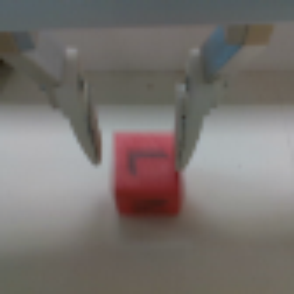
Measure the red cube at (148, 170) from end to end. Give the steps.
Real size: about 4.1 cm
Opposite edges: (148, 134), (148, 211)
Size in pixels = 211 - 134 = 77 px
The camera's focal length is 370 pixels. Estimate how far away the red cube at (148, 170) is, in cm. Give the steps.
Distance from the camera = focal length * real size / size in pixels = 370 * 4.1 / 77 = 19.7 cm
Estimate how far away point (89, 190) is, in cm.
21.9
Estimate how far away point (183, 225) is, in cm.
20.1
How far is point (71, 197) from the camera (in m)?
0.217
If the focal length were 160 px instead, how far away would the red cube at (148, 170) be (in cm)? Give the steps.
Distance from the camera = focal length * real size / size in pixels = 160 * 4.1 / 77 = 8.5 cm
